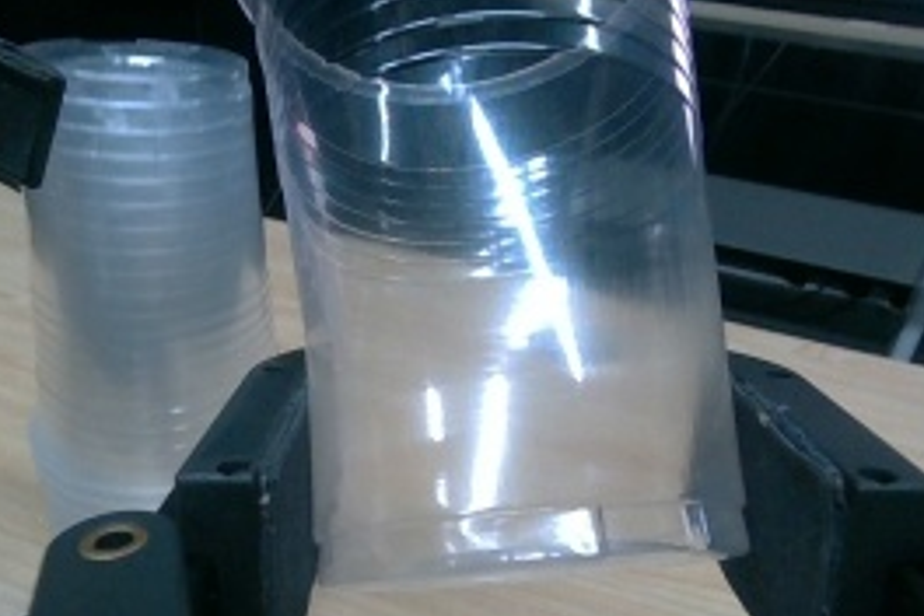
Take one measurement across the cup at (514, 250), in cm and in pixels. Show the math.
Real span ≈ 4.6 cm
Endpoints: (299, 280), (709, 224)
Span in pixels = √((709 − 299)² + (280 − 224)²) = 414 px
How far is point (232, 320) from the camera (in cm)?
18.2
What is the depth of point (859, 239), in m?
1.59
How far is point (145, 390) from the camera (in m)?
0.18
